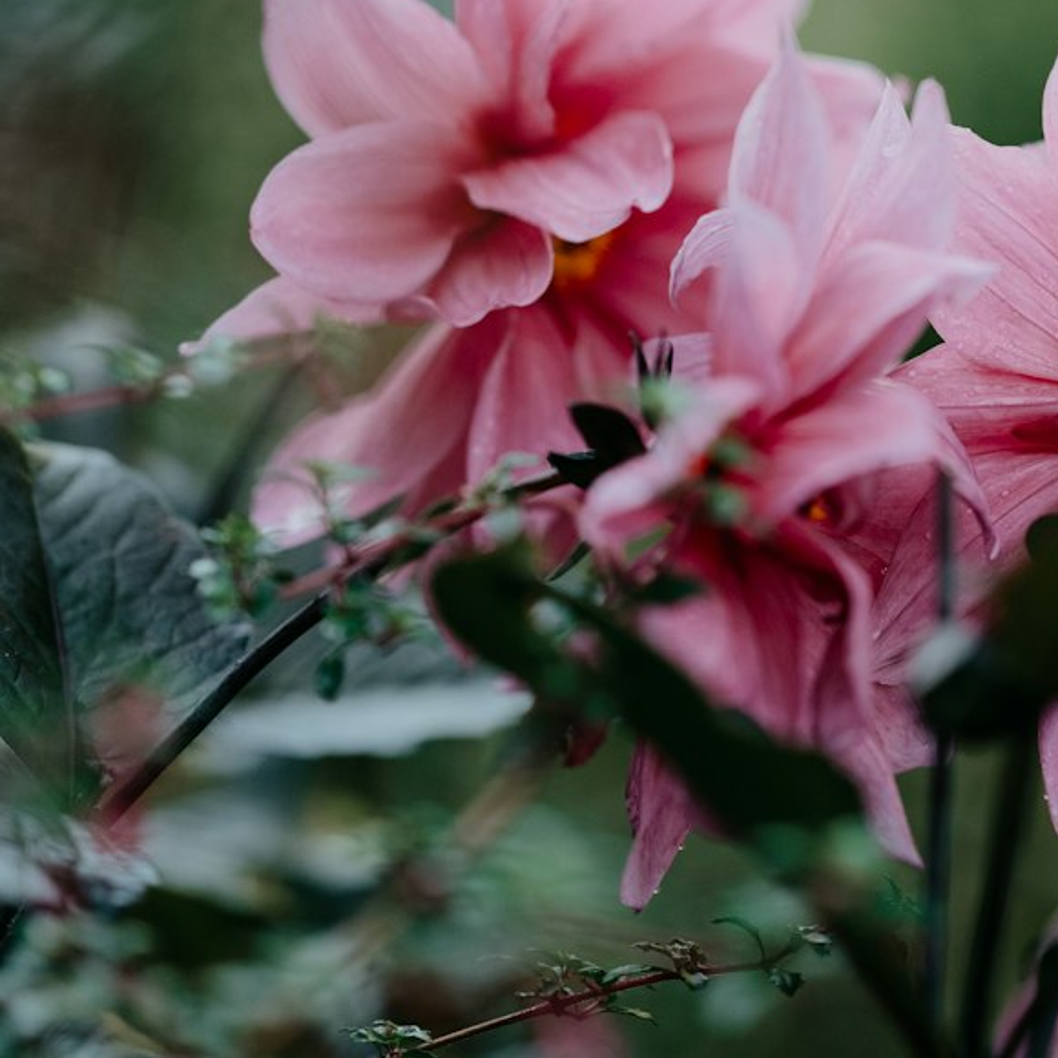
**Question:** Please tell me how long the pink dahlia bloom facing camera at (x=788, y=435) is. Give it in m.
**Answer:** About 0.093 m.

